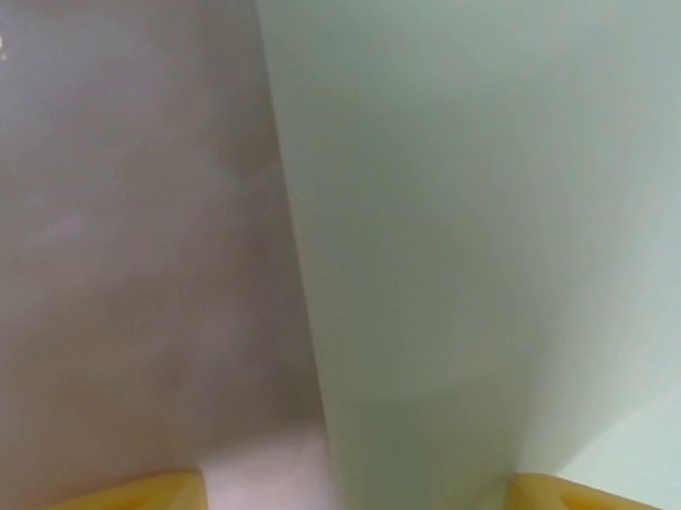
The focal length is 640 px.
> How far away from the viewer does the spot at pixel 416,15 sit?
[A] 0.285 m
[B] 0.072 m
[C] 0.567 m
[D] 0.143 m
[B] 0.072 m
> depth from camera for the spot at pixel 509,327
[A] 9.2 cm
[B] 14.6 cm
[A] 9.2 cm
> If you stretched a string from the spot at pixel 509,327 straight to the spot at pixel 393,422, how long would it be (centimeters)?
2.2 cm.
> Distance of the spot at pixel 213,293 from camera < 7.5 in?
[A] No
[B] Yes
[B] Yes
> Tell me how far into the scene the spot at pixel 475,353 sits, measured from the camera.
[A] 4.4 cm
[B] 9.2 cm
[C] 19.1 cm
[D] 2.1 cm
[B] 9.2 cm
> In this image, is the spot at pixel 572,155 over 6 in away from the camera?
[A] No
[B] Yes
[A] No
